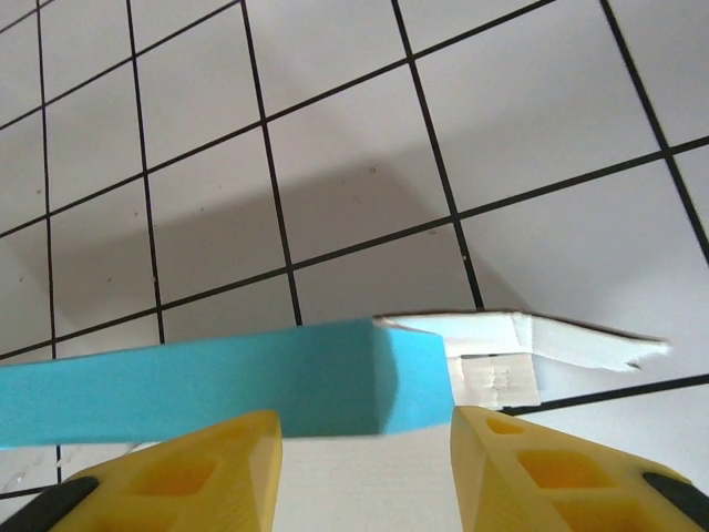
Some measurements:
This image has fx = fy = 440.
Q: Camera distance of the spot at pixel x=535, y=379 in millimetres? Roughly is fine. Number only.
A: 205
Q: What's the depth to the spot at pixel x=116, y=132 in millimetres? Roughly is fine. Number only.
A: 330
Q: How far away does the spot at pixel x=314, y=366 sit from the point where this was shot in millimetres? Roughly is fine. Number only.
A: 110
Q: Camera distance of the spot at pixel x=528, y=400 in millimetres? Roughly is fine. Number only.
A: 205
